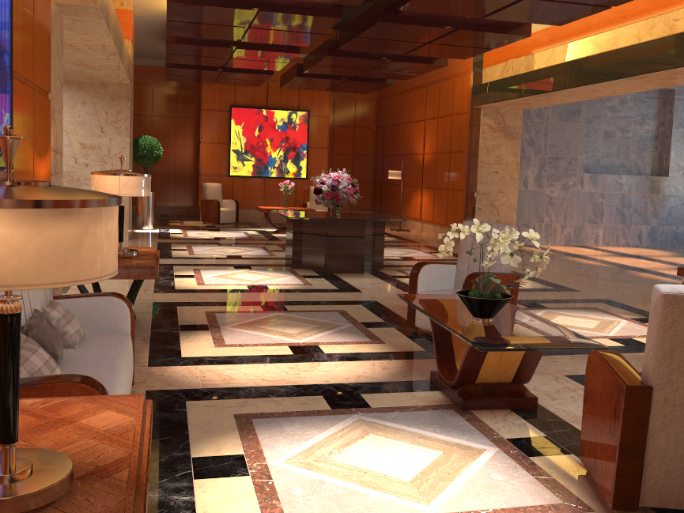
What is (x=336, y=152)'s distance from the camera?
20150mm

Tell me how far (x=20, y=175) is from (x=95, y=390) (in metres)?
2.61

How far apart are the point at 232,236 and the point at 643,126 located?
9.09 m

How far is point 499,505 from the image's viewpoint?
9.60ft

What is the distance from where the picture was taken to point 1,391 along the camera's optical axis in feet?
4.96

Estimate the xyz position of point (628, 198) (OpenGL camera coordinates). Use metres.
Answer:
(6.11, 1.23, -14.96)

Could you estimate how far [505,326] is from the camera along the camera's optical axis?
4063 mm

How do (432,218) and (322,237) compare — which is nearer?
(322,237)

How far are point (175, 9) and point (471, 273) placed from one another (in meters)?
5.39

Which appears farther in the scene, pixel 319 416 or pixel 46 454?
pixel 319 416

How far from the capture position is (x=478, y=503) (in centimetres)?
294

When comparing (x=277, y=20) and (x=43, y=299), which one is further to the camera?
(x=277, y=20)

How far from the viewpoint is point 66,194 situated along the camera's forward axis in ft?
4.53

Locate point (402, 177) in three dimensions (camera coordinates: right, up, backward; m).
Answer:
(1.44, 1.87, -16.54)

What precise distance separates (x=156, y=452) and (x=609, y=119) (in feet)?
45.4

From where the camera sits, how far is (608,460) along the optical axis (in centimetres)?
290

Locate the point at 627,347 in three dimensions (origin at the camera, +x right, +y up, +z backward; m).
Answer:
(2.35, -0.75, -5.80)

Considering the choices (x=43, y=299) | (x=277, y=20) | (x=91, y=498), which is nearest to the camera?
(x=91, y=498)

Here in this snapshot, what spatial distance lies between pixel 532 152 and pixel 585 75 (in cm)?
414

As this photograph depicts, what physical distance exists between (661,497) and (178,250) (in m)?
9.21

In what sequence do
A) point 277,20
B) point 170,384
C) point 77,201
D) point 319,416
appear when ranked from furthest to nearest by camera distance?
1. point 277,20
2. point 170,384
3. point 319,416
4. point 77,201

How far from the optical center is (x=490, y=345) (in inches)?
142

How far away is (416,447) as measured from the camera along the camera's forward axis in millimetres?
3501
